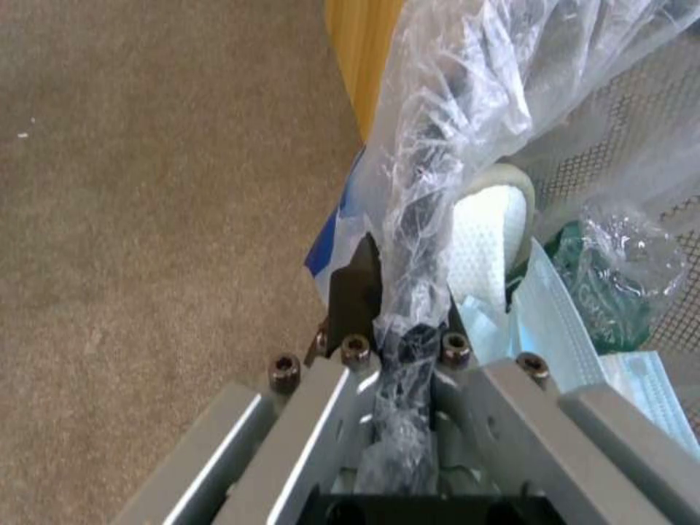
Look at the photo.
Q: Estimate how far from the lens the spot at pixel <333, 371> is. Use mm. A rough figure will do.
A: It's about 91 millimeters away.
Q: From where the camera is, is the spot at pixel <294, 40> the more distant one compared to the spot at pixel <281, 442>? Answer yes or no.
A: Yes.
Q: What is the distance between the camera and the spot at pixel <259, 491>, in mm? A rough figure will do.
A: Estimated at 65 millimeters.
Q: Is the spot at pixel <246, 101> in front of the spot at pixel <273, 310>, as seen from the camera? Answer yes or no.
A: No.
